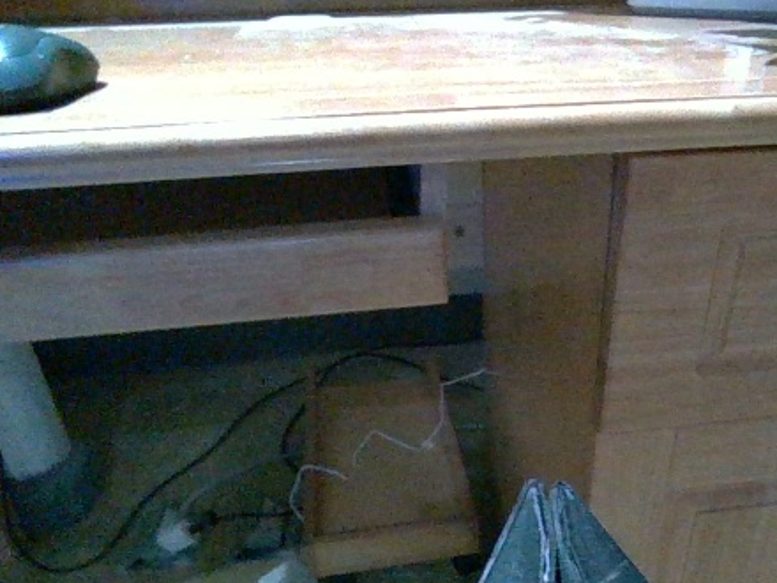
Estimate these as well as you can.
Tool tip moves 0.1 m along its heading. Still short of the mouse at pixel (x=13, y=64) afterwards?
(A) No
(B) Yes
B
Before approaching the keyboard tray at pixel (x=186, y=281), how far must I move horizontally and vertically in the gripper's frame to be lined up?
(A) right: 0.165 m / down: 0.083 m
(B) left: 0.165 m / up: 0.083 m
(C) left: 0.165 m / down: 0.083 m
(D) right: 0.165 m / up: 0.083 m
C
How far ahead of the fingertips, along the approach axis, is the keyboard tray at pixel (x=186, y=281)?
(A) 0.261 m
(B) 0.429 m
A
